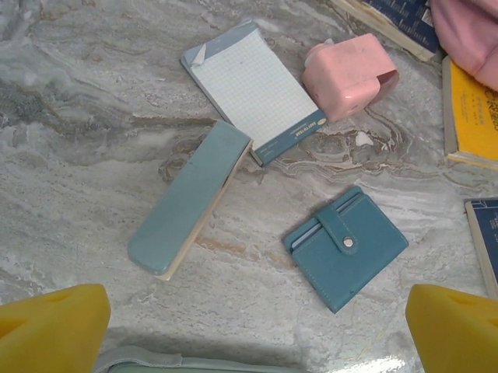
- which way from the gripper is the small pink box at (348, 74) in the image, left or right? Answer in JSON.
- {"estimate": "right"}
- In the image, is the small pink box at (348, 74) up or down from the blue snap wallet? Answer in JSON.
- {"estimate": "up"}
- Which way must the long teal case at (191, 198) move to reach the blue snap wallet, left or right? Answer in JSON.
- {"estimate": "right"}
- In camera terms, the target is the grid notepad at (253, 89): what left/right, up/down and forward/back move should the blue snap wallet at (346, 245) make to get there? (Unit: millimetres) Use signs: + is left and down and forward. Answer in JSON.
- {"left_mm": 89, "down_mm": -159, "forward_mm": 33}
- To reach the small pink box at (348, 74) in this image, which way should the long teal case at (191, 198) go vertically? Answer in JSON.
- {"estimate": "up"}
